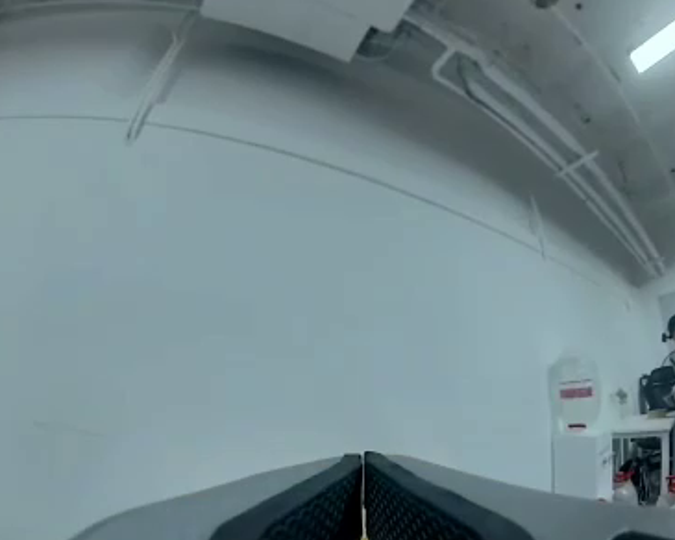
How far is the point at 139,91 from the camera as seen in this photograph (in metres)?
1.091

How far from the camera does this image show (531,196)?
2150 mm

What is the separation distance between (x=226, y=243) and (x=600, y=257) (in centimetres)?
374.9

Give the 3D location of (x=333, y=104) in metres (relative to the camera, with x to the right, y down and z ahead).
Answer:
(-0.026, -0.967, 1.552)

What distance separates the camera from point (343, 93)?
1.644 metres

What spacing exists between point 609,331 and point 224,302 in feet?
10.496

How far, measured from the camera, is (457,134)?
202.8cm

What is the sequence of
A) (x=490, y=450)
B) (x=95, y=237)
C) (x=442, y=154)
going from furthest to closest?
(x=442, y=154)
(x=490, y=450)
(x=95, y=237)

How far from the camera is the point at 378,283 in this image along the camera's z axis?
1110mm

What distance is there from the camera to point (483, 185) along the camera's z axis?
184.1 centimetres

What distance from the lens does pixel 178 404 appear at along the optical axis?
67.2cm

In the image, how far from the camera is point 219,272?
0.891m

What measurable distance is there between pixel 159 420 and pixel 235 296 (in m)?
0.438

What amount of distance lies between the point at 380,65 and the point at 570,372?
93.19 inches

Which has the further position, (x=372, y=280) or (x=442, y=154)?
(x=442, y=154)

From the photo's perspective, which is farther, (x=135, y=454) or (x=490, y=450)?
(x=490, y=450)

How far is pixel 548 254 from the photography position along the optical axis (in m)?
1.868

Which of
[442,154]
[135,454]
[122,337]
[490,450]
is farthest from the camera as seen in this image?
[442,154]

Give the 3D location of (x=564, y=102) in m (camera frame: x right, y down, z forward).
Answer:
(2.178, -1.744, 2.139)

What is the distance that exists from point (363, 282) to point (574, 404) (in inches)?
54.21

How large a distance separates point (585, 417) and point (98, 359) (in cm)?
214.2

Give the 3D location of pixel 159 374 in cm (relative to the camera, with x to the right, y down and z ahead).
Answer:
(-51.3, 28.3, 68.9)
